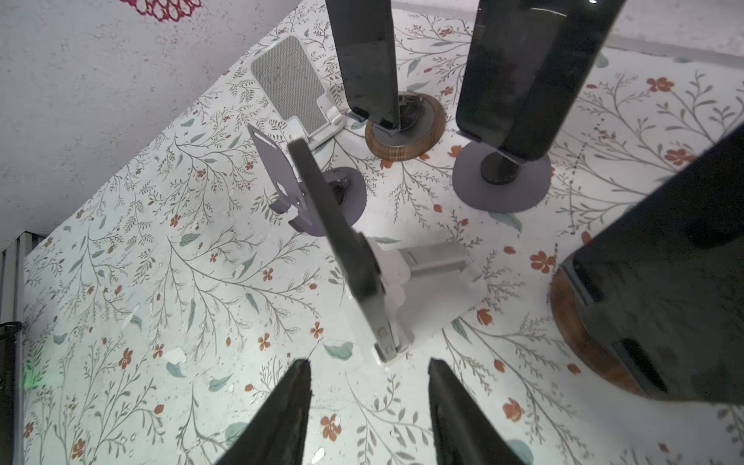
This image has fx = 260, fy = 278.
in-plane offset from the tool axis to the black phone at 342,250 ... left by 0 inches / up by 2 inches
